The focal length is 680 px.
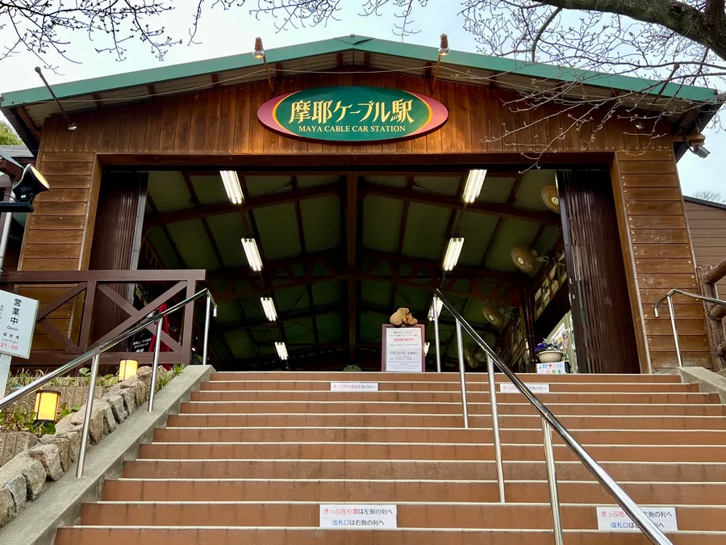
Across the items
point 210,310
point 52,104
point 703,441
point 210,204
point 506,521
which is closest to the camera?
point 506,521

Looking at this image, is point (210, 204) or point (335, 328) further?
point (335, 328)

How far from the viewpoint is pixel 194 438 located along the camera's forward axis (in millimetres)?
4967

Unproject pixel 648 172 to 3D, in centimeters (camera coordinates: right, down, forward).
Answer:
(361, -127, 881)

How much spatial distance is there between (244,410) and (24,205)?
3.05m

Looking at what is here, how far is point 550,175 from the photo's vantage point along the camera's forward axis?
1049cm

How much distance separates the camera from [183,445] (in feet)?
15.3

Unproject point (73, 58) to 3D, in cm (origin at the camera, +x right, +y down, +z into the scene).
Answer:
(-166, -123, 383)

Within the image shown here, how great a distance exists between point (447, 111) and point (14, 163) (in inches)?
228

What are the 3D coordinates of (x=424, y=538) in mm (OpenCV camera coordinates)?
(307, 1329, 3426)

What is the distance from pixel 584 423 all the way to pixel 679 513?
164cm

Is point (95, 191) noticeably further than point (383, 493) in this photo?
Yes

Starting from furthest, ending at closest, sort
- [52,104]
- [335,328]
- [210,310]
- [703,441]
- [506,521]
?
1. [335,328]
2. [52,104]
3. [210,310]
4. [703,441]
5. [506,521]

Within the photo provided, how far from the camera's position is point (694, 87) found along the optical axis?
27.0 feet

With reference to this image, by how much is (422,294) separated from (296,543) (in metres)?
13.4

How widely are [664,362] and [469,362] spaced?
475 inches

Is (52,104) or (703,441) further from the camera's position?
(52,104)

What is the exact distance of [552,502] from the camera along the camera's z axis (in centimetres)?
315

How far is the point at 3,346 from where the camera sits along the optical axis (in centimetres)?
448

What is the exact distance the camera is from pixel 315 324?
64.5ft

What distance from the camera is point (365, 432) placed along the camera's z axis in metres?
5.04

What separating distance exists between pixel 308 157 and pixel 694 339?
514 centimetres

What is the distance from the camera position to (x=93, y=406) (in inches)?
183
